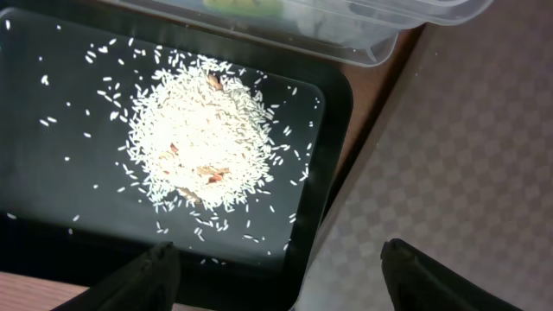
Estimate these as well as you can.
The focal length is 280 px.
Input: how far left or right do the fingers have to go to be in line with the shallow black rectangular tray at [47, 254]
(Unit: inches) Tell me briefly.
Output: Taken left-right from the claw, the shallow black rectangular tray at [47, 254] is located 7.0in left.
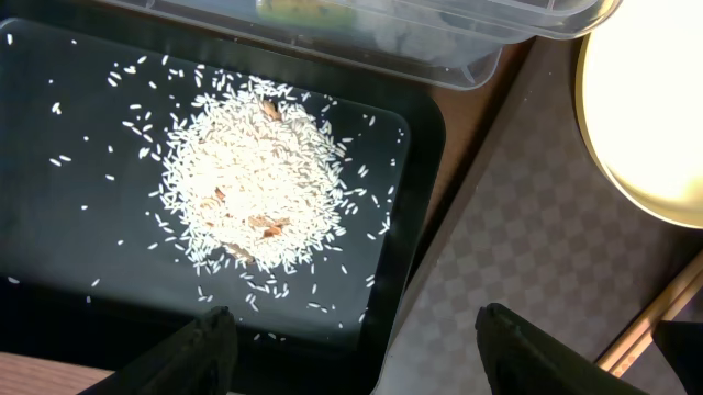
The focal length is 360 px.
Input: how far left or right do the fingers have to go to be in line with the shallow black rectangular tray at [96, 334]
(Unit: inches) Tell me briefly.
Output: Taken left-right from the claw, the shallow black rectangular tray at [96, 334] is located 6.3in left.
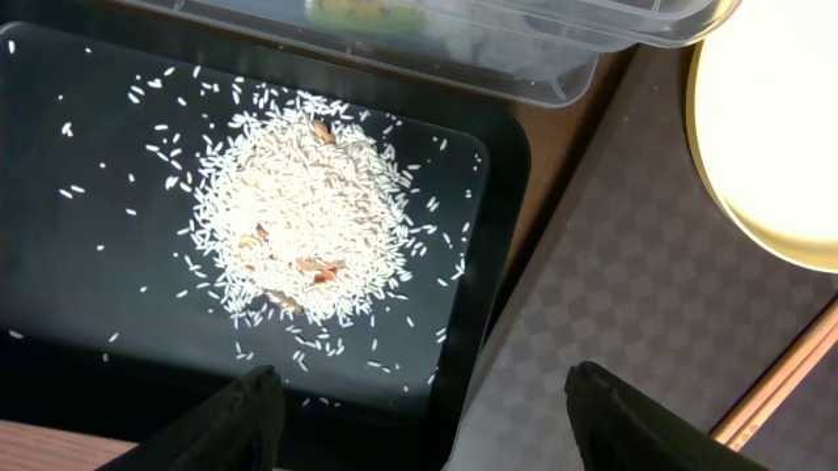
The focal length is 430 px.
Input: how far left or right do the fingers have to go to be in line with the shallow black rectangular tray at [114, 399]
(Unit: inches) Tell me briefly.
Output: Taken left-right from the claw, the shallow black rectangular tray at [114, 399] is located 6.3in left.
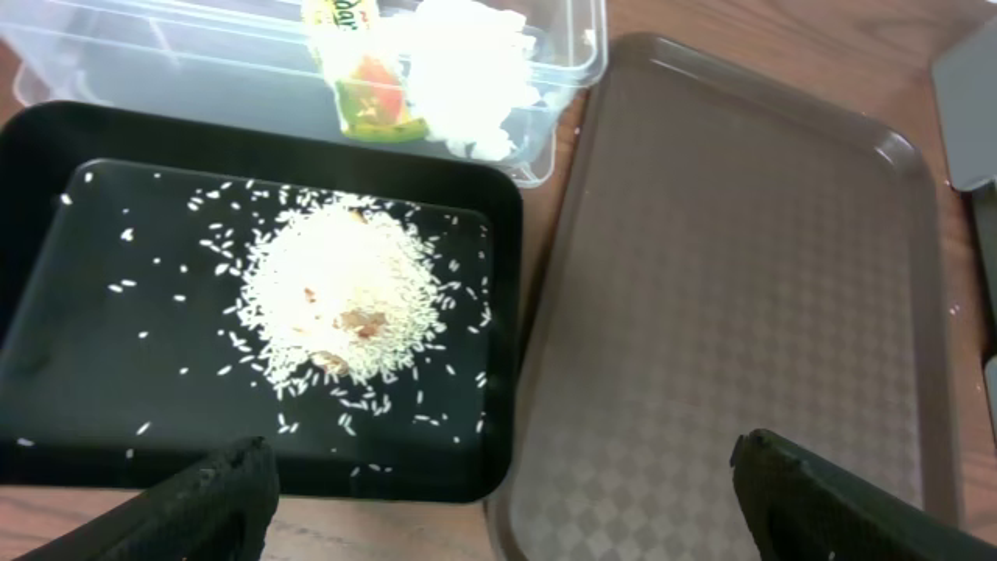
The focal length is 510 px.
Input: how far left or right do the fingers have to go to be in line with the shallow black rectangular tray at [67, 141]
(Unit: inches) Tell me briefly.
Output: Taken left-right from the claw, the shallow black rectangular tray at [67, 141] is located 9.7in left.
